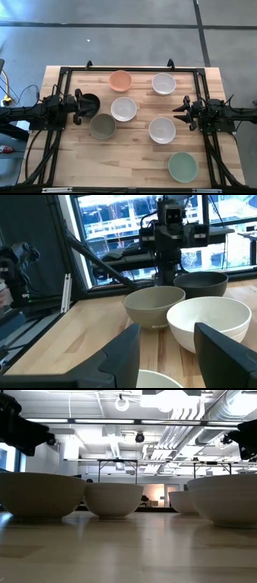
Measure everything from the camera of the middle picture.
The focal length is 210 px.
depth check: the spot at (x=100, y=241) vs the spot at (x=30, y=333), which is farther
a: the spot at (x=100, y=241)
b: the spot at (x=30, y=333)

a

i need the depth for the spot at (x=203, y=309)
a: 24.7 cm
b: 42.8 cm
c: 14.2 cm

b

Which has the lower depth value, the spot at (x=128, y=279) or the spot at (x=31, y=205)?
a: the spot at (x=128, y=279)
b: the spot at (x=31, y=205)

a

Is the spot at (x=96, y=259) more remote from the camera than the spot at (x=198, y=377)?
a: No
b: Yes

b

